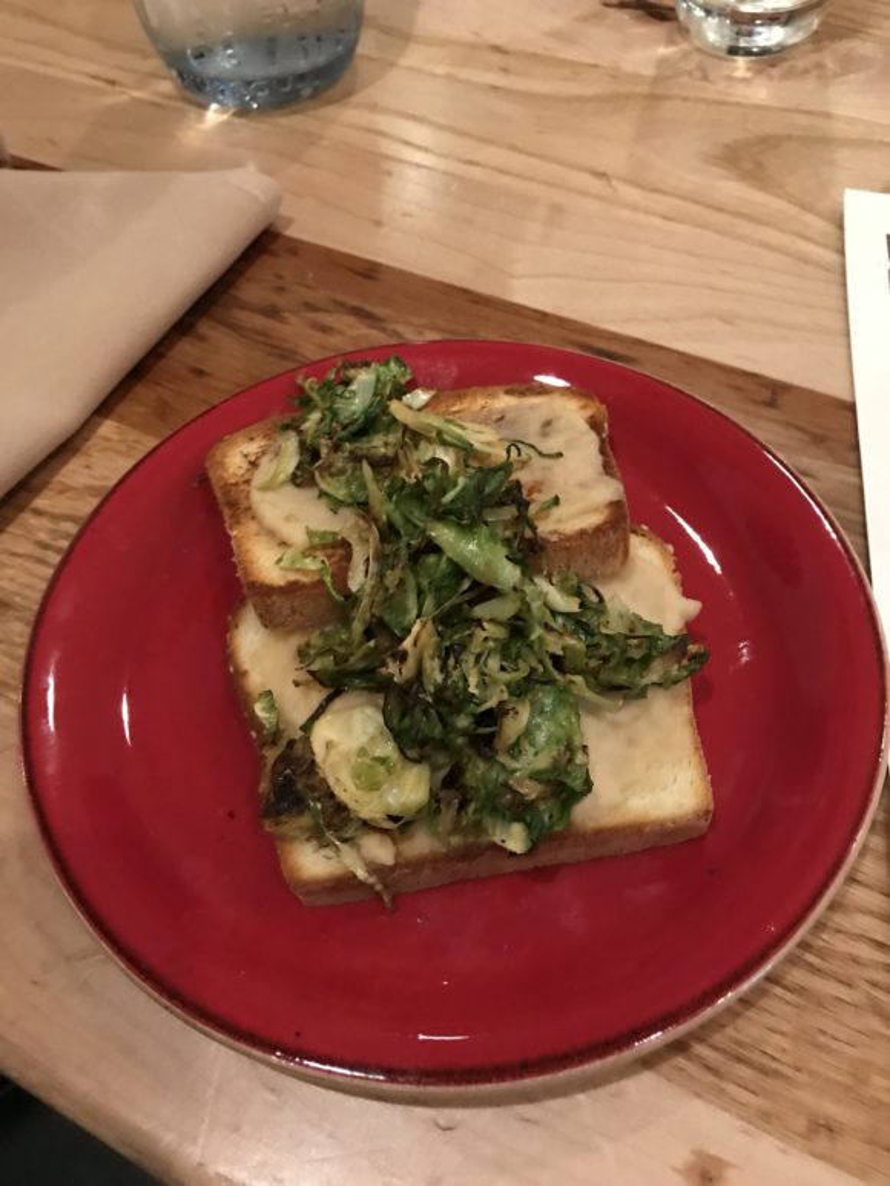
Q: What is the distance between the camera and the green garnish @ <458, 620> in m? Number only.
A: 0.433
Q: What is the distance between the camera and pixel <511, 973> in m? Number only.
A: 0.405
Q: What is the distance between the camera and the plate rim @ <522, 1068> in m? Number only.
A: 0.379
